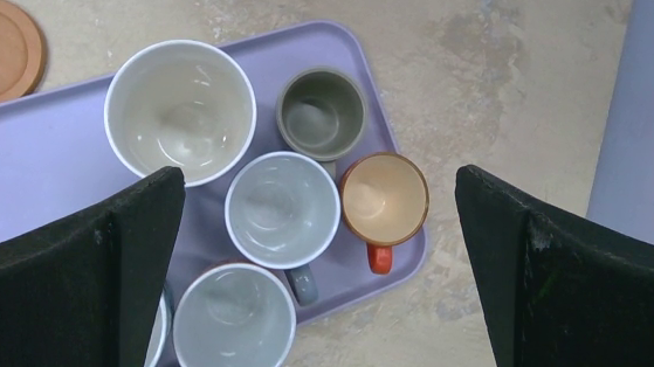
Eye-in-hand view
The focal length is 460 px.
**Question:** If the lavender tray at [32, 159] were pushed to the left in the image, would it end up nearer the photo's centre?
**Answer:** no

**Question:** Suppose the lavender tray at [32, 159] gets nudged to the right in the picture; would it end up more centred?
**Answer:** yes

